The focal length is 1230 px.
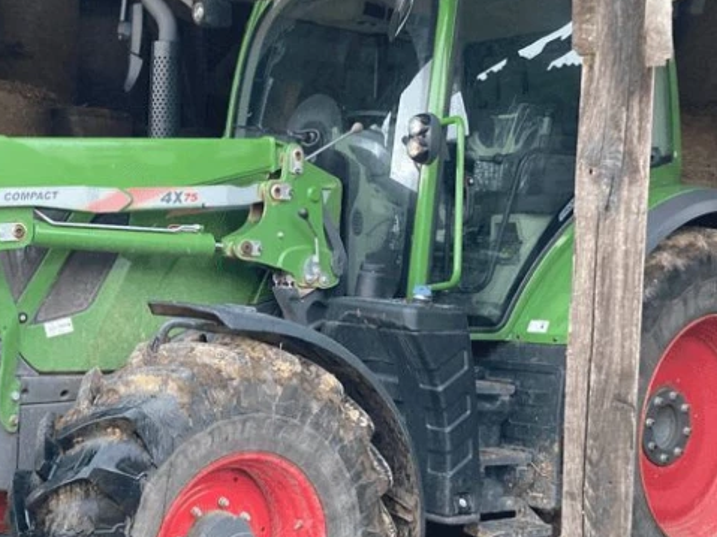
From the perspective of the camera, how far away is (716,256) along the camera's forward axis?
13.7ft

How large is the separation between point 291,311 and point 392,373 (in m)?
0.36

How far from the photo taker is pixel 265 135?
4080mm

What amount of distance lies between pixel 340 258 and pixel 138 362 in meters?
0.97

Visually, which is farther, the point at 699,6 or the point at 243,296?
the point at 699,6

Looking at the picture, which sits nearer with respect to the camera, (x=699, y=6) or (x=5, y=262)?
(x=5, y=262)

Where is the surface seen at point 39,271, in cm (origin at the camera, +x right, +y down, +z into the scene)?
(-87, 1, 330)

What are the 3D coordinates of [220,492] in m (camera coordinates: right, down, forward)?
(-0.34, 0.56, 3.04)

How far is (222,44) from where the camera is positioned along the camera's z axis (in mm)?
5133

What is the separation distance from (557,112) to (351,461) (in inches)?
61.9

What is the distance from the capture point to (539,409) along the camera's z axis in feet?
12.5

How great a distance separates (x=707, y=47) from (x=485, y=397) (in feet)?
10.9

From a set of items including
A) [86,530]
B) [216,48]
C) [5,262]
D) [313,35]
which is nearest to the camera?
[86,530]

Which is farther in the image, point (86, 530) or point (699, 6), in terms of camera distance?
point (699, 6)

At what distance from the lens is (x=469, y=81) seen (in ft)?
12.8

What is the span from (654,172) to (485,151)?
0.78 metres

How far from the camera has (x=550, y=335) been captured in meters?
3.84

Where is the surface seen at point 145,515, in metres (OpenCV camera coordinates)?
(-0.49, 0.57, 2.77)

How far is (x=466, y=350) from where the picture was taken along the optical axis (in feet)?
11.8

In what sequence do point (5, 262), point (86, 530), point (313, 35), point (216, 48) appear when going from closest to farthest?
point (86, 530)
point (5, 262)
point (313, 35)
point (216, 48)

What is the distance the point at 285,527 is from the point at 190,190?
972 millimetres

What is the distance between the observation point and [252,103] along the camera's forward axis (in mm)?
4178

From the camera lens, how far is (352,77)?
398 cm
